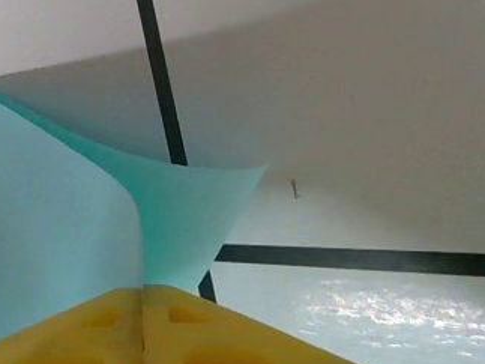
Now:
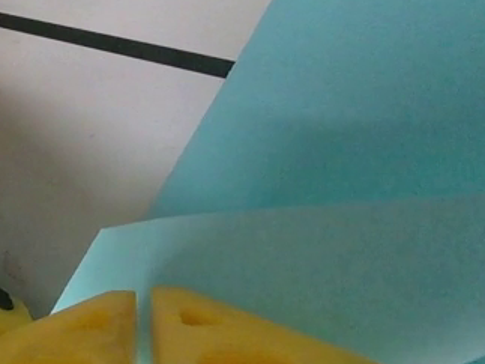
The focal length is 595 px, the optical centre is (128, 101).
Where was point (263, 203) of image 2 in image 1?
hidden
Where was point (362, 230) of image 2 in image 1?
hidden
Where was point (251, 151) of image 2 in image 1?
hidden
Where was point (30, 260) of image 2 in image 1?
out of view
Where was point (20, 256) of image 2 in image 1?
out of view
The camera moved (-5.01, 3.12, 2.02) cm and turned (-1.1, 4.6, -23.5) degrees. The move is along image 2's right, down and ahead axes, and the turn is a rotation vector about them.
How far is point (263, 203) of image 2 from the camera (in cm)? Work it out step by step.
Same point in image 1: hidden, so can't triangulate
Depth by eye ≈ 11.9 cm
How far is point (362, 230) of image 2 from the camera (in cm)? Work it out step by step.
Same point in image 1: hidden, so can't triangulate
Depth by eye ≈ 10.7 cm
